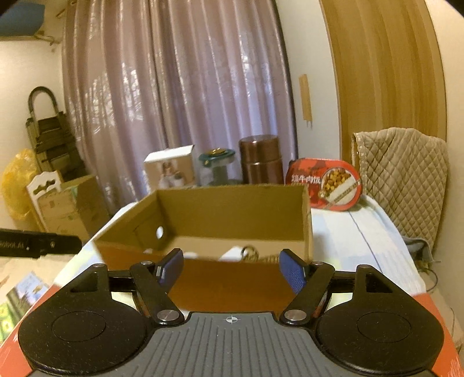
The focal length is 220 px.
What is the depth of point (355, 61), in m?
0.463
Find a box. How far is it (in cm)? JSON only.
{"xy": [168, 168], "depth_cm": 54.8}
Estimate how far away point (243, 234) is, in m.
0.465
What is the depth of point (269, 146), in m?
0.515
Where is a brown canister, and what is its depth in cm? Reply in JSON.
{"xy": [260, 152], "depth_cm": 52.4}
